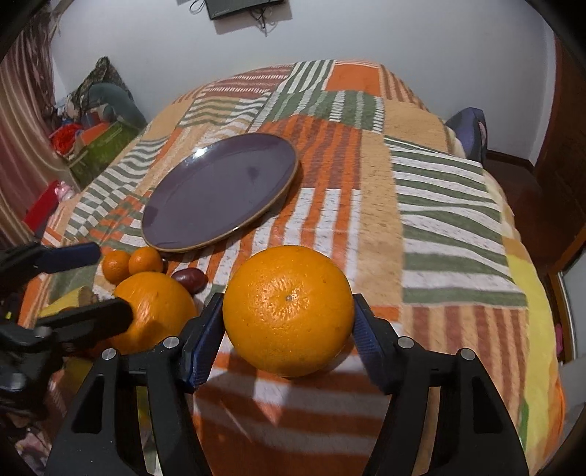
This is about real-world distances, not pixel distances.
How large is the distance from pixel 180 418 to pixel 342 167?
0.234 m

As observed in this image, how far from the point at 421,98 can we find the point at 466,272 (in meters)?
1.340

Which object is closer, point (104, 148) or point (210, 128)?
point (210, 128)

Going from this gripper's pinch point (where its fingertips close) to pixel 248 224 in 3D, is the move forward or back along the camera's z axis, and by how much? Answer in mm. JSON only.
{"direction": "forward", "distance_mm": 57}

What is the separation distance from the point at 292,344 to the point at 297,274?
0.029 meters

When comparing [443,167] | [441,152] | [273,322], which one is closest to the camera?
[273,322]

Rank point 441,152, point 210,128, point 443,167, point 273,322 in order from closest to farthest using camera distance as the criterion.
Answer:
1. point 273,322
2. point 443,167
3. point 441,152
4. point 210,128

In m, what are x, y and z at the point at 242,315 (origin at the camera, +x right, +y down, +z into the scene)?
(-0.018, 0.030, 0.089)

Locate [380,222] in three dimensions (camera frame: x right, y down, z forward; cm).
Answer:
(7.0, -1.6, 15.9)

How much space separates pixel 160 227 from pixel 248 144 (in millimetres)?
150

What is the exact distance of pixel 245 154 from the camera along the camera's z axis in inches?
10.38

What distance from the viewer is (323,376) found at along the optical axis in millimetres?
106

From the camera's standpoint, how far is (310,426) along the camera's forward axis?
0.281ft

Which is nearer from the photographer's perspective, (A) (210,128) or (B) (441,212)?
(B) (441,212)

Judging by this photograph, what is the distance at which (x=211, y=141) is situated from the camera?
31.8 cm

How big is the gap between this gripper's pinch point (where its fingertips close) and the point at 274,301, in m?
0.044

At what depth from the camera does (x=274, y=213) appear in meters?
0.192

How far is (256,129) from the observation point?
0.337 m

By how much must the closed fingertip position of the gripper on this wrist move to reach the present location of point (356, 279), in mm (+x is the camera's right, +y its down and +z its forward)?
(46, -12, 18)

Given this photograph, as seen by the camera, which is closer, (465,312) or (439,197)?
(465,312)

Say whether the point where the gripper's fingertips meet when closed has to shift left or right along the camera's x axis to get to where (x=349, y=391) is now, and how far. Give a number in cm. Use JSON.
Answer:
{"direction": "right", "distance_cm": 3.1}

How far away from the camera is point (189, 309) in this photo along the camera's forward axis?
12.6cm

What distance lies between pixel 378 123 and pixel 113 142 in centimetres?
157.3

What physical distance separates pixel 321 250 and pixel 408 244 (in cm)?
6.3

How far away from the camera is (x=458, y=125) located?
0.842m

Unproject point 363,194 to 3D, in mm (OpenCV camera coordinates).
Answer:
(68, -43, 191)

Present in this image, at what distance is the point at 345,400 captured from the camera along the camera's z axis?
0.093 m
